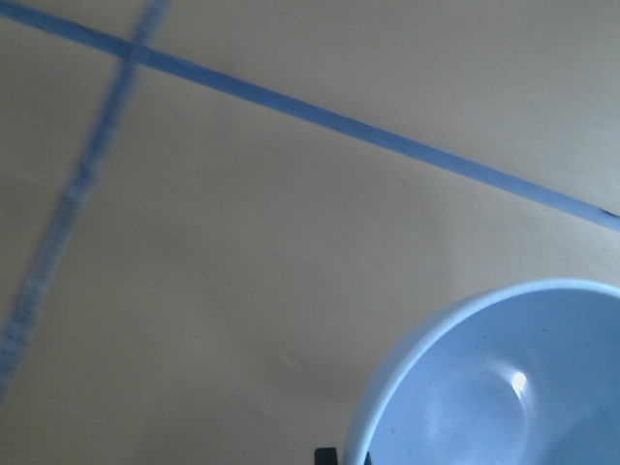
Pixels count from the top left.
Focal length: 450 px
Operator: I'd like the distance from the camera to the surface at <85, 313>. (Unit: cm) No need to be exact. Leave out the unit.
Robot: 23
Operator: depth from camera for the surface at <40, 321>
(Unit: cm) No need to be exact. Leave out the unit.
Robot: 23
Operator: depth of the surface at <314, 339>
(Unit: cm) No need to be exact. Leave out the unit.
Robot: 26
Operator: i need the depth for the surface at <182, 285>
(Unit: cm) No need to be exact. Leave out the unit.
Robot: 24
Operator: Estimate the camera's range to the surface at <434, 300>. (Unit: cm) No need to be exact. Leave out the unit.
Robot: 27
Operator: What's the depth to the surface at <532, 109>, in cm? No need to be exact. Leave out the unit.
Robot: 29
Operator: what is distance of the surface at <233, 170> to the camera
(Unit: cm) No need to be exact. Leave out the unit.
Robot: 25
